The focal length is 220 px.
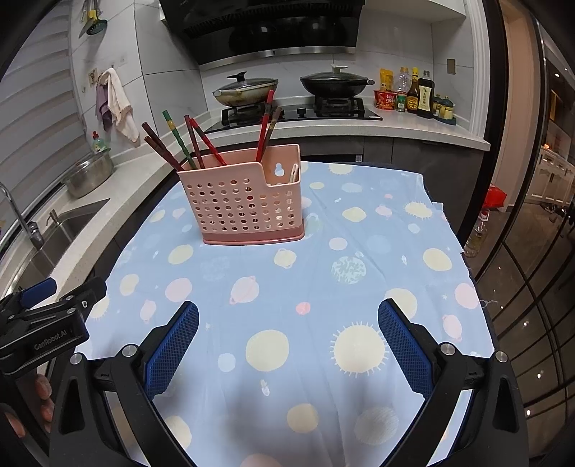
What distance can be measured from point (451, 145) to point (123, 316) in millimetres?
1177

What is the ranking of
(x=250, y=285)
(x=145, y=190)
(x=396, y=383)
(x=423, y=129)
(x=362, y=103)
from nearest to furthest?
(x=396, y=383) → (x=250, y=285) → (x=145, y=190) → (x=423, y=129) → (x=362, y=103)

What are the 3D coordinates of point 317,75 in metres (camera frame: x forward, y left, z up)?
(0.808, -0.128, 0.760)

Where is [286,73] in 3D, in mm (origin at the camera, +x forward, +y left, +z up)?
(1020, 17, 975)

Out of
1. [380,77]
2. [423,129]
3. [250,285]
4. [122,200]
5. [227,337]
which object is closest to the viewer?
[227,337]

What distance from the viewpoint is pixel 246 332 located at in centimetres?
26.0

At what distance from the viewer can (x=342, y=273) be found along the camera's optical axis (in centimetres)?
31.4

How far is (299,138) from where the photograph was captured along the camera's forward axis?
758mm

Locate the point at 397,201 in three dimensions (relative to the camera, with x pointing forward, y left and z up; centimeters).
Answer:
(43.7, -23.4, 8.7)

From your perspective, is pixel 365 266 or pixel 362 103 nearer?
pixel 365 266

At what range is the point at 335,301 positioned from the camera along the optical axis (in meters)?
0.28

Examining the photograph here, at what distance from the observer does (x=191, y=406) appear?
0.19m

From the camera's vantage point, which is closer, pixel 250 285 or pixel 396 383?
pixel 396 383

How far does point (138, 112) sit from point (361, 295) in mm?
1020

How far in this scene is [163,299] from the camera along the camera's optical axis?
304 mm

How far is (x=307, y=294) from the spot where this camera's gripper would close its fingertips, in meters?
0.17

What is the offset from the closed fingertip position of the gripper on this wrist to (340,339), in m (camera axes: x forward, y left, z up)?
(0.113, -0.060, -0.080)

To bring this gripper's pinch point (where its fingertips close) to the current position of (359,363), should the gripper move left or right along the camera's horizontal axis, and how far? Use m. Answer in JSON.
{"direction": "right", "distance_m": 0.079}

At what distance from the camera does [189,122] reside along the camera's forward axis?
0.30 metres

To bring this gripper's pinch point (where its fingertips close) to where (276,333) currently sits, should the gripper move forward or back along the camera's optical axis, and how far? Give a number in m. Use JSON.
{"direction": "forward", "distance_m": 0.127}

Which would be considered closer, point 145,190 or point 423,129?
point 145,190

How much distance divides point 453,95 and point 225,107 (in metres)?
1.37

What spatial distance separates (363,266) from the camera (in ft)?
1.05

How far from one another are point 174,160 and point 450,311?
45.7 centimetres

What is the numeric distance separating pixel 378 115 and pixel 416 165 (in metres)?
0.30

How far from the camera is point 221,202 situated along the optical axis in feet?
1.08

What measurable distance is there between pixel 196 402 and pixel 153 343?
200 millimetres
